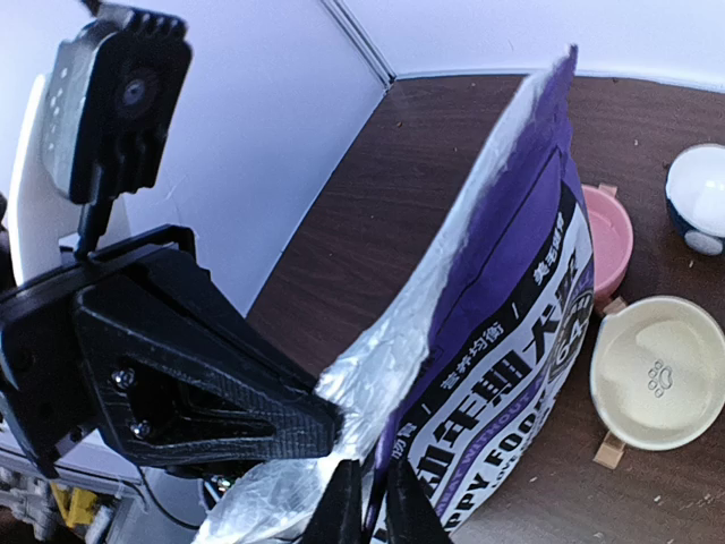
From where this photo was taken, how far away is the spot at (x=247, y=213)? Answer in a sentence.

It's about 657 mm away.

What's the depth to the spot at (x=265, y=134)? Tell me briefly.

Close to 641 mm.

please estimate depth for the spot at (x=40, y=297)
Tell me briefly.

Around 80 mm.

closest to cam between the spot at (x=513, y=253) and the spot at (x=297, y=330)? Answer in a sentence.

That's the spot at (x=513, y=253).

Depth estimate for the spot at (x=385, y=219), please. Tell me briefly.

Maybe 561 mm.

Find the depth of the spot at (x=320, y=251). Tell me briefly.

About 608 mm from the camera.

